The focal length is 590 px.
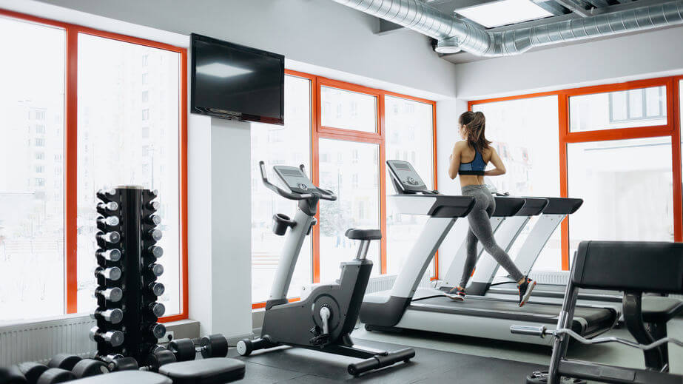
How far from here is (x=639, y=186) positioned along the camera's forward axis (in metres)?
6.96

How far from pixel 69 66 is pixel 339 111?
123 inches

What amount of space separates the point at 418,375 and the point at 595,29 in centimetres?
390

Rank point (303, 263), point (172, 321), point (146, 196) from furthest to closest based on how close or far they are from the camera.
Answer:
point (303, 263), point (172, 321), point (146, 196)

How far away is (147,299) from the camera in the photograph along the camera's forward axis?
13.5ft

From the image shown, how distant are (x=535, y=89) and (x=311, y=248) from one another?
3.63 meters

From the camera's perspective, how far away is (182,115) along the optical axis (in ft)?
17.2

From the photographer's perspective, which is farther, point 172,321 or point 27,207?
point 172,321

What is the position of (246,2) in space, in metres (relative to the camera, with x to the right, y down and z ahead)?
(-0.86, -1.72, 5.32)

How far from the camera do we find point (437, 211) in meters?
5.03

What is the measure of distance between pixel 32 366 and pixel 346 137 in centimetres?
431

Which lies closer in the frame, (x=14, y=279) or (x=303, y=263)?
(x=14, y=279)

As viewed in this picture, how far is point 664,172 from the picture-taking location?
686 cm

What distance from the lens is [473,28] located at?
6.15m

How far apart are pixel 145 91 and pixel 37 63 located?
88 cm

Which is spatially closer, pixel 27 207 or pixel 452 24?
pixel 27 207

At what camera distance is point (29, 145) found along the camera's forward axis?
433 cm

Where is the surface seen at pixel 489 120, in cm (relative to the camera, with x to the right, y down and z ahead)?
(208, -100, 825)

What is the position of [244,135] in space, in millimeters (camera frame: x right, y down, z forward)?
(-877, -509, 5305)

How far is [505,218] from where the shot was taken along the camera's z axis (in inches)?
246

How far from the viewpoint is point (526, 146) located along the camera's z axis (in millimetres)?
7887

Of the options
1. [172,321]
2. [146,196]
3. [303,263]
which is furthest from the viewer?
[303,263]

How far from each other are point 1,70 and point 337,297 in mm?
2904
